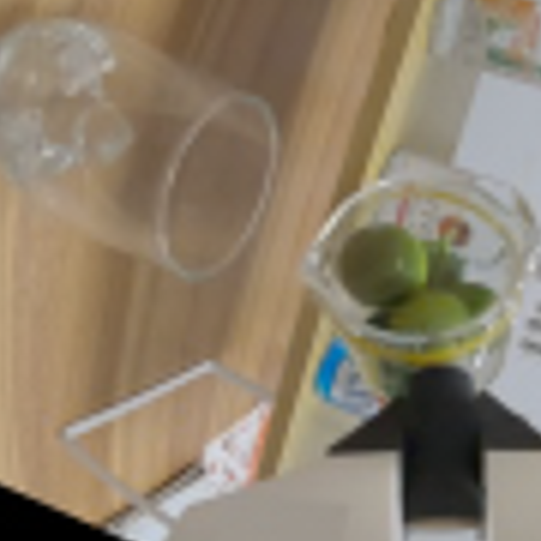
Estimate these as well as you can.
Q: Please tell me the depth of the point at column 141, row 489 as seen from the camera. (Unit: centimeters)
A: 47.7 centimeters
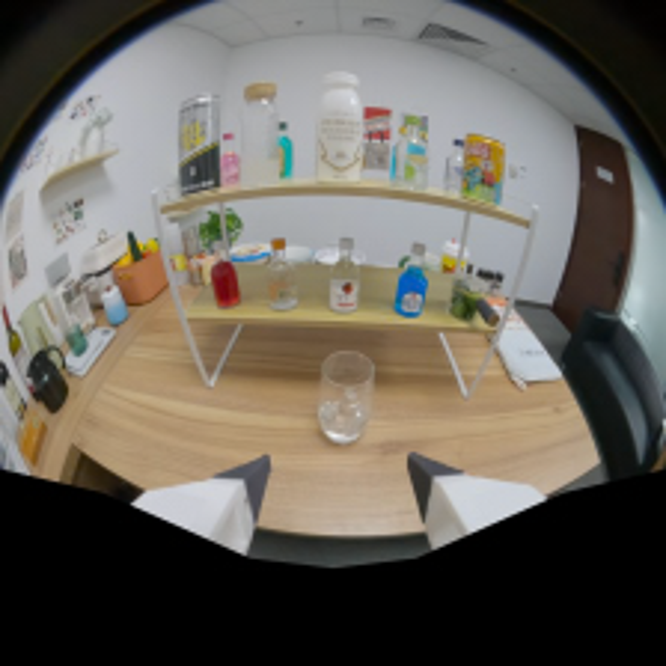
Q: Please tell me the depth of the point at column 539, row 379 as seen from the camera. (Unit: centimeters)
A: 43.5 centimeters
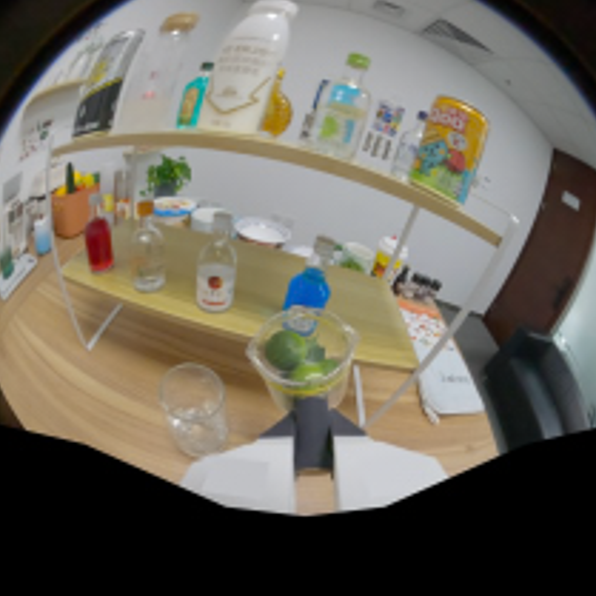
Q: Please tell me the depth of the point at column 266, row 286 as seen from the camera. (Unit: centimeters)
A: 30.6 centimeters
